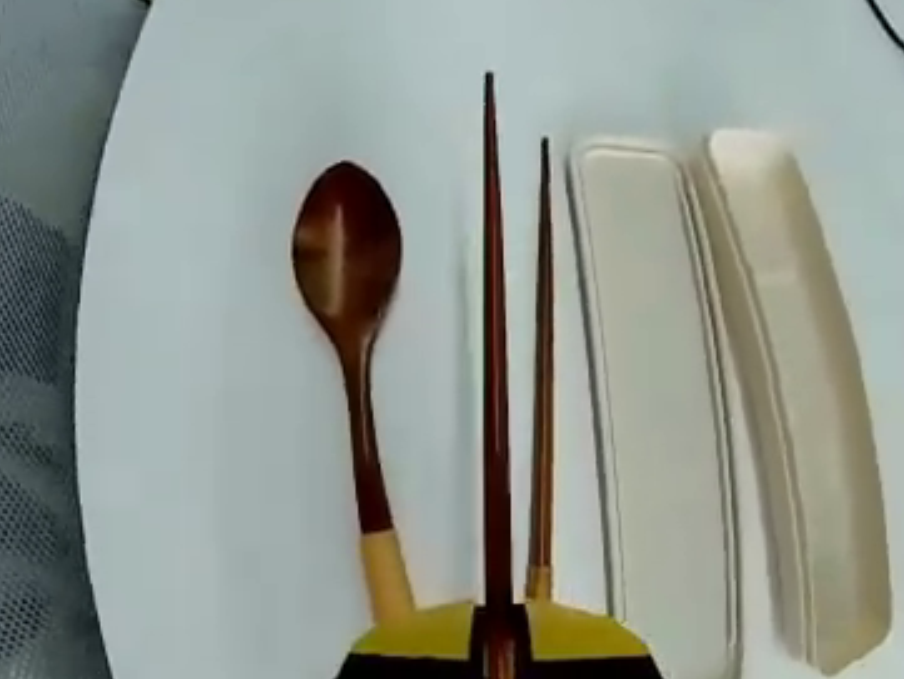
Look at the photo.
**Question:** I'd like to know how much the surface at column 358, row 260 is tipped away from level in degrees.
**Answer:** 20 degrees

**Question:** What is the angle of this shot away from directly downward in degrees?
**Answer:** 15 degrees

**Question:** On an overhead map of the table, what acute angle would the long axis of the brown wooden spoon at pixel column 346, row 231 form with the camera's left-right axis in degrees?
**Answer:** 85 degrees

